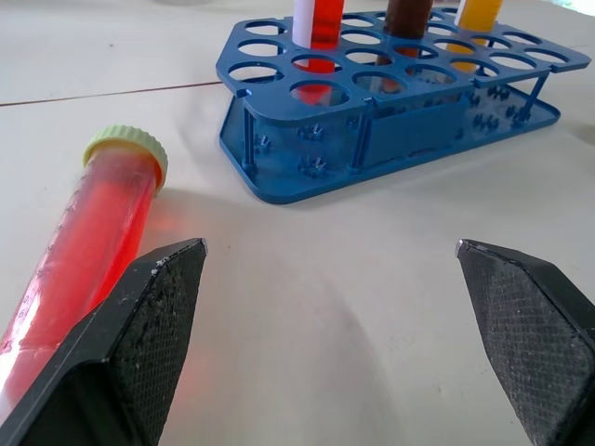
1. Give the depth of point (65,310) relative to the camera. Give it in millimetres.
105
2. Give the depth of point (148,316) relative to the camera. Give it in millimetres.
66
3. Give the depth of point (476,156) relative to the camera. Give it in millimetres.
228
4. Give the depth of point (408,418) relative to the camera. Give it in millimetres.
113
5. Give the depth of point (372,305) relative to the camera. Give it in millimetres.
143
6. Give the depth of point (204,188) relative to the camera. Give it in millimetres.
186
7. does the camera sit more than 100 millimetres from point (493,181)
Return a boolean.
true
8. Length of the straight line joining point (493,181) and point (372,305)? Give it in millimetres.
120
